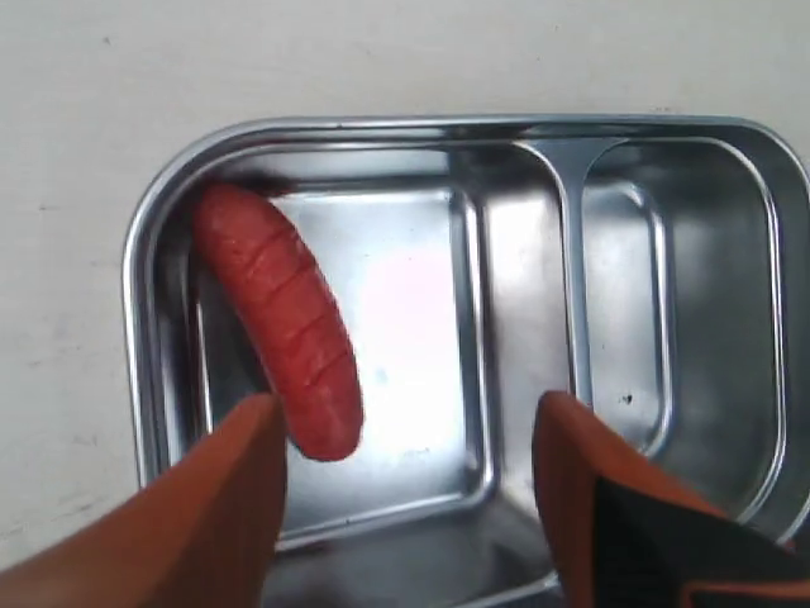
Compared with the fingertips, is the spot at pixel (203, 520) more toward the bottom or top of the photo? The spot at pixel (203, 520) is closer to the bottom edge than the fingertips.
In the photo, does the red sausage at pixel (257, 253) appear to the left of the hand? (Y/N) Y
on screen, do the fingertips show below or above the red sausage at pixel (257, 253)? In the image, the fingertips are below the red sausage at pixel (257, 253).
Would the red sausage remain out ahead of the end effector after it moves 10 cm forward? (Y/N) N
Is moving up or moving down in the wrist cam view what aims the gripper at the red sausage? Shift up.
